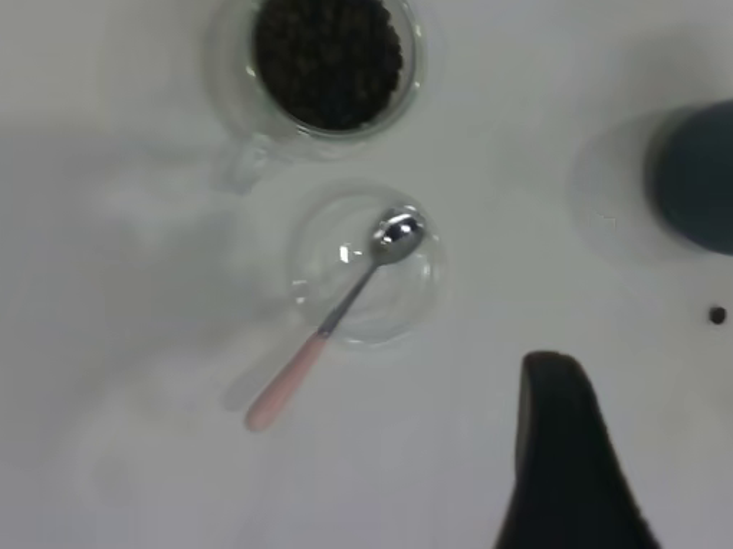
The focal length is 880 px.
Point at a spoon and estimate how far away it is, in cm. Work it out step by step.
Pixel: (398, 233)
Endpoints: (251, 430), (416, 209)
Span in pixels = √((416 − 251)² + (430 − 209)²) = 276 px
Physical span ≈ 15.3 cm
Depth = focal length × physical span / span in pixels = 880 × 15.3 / 276 = 48.8 cm
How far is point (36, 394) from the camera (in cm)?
44.8
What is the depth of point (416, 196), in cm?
50.6
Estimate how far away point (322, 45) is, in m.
0.419
